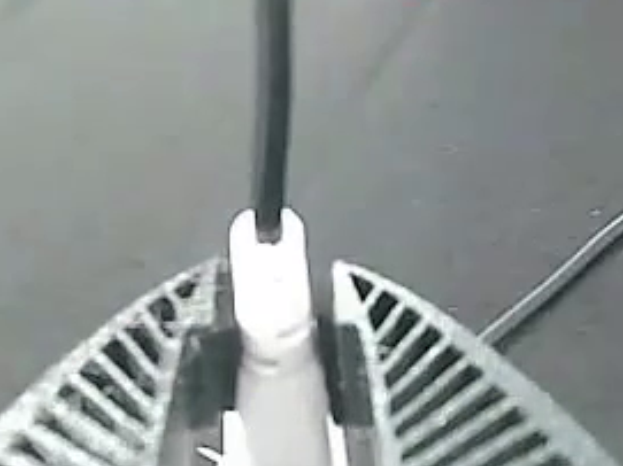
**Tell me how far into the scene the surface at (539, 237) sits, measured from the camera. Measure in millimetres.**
344mm

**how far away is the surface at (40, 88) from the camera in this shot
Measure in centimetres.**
60.3cm

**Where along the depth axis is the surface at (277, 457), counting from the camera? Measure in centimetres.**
12.2cm

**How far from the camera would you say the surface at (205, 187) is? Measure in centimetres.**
45.2cm

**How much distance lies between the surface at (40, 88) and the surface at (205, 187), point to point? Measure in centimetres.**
19.8cm

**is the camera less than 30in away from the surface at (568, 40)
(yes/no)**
yes

